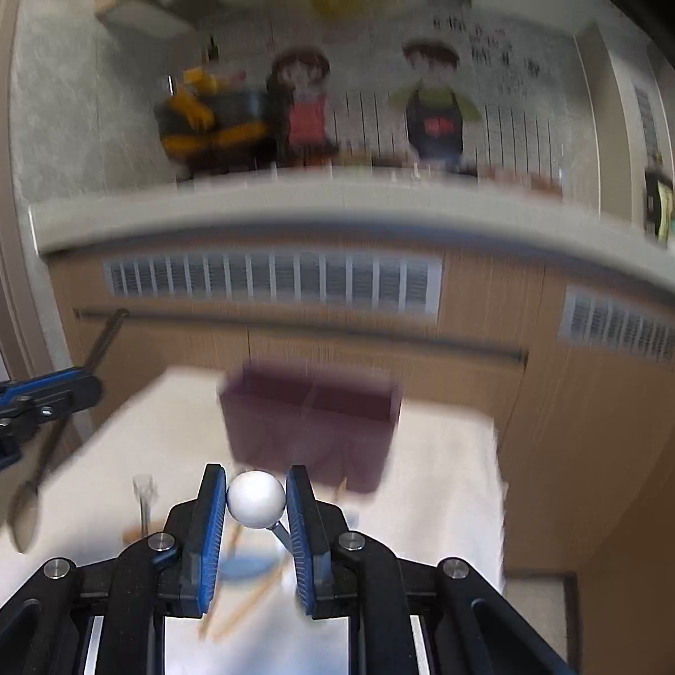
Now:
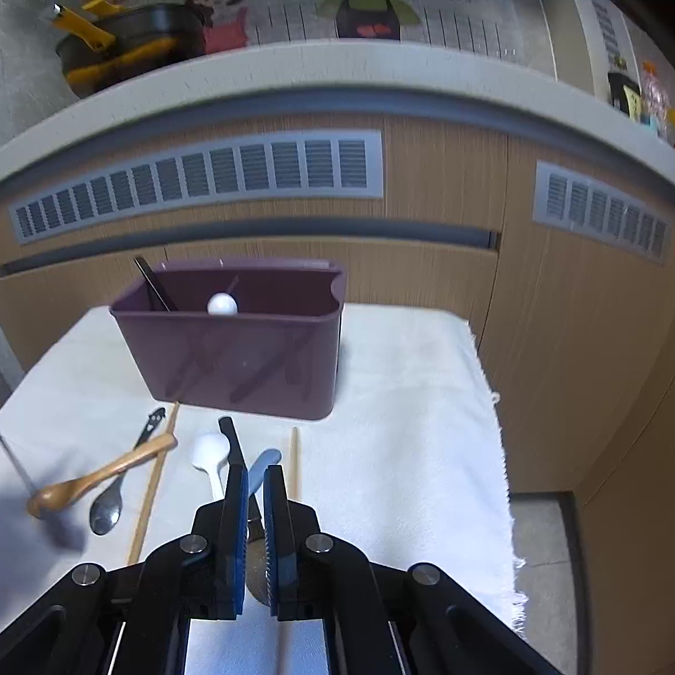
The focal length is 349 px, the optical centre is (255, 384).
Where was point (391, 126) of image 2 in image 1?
[450, 255]
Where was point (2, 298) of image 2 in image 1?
[80, 338]
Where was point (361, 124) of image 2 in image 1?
[426, 251]
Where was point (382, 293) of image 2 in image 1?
[425, 394]
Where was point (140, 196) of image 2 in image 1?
[232, 282]
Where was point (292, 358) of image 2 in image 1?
[356, 452]
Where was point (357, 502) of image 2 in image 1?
hidden
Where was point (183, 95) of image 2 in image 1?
[283, 205]
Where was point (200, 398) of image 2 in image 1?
[272, 469]
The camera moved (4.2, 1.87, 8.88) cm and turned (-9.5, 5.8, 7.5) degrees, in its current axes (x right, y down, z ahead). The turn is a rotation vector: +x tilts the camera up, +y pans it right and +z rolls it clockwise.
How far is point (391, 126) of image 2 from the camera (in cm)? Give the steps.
Same point in image 1: (450, 255)
Lens distortion: too large to triangulate
Estimated depth ≈ 27.8 cm
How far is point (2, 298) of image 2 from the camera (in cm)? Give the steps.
Same point in image 1: (80, 338)
Lens distortion: too large to triangulate
Estimated depth ≈ 59.2 cm
